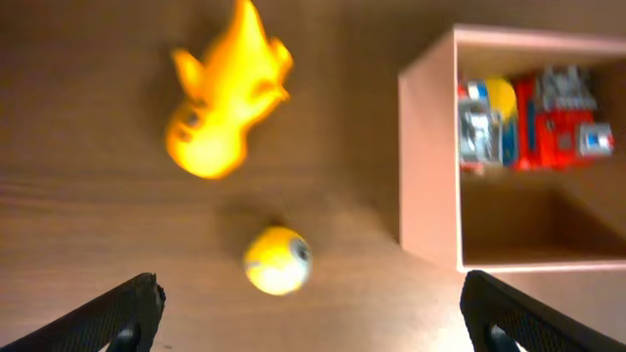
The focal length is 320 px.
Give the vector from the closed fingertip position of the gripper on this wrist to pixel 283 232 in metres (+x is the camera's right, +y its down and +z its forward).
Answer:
(-0.026, 0.015, 0.187)

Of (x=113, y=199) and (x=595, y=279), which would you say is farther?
(x=595, y=279)

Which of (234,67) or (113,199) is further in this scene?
(113,199)

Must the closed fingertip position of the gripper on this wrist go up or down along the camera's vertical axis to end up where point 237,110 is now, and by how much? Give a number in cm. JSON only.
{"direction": "up", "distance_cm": 9.0}

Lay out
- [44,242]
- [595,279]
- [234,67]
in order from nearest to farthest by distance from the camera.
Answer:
[234,67]
[44,242]
[595,279]

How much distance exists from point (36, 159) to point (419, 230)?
0.363m

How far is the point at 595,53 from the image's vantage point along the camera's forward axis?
278 millimetres

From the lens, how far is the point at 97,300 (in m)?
0.073

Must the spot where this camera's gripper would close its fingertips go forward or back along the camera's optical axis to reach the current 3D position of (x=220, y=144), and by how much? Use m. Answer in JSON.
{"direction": "forward", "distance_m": 0.170}

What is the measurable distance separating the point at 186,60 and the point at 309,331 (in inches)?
11.08

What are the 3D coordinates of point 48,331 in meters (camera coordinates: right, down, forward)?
(-0.051, 0.030, 0.061)

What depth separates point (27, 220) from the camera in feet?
0.944

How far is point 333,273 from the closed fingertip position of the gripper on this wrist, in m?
0.238

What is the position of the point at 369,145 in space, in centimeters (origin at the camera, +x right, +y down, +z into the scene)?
(5.8, -3.3, 33.6)

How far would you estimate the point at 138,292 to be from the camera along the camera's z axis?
0.083m

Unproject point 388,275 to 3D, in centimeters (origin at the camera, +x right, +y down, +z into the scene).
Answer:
(7.8, 10.3, 33.1)

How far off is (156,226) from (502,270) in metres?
0.303

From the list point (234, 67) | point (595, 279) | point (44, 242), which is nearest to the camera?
point (234, 67)

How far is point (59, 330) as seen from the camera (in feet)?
0.201

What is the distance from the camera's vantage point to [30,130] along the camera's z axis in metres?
0.292

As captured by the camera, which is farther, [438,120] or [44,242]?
[44,242]

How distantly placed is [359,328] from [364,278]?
0.167ft

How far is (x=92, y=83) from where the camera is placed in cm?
30.2

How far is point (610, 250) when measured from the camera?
1.000 feet

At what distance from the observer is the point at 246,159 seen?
0.318m

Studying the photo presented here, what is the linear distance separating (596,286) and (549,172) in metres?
0.144

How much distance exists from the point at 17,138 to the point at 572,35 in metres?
0.607
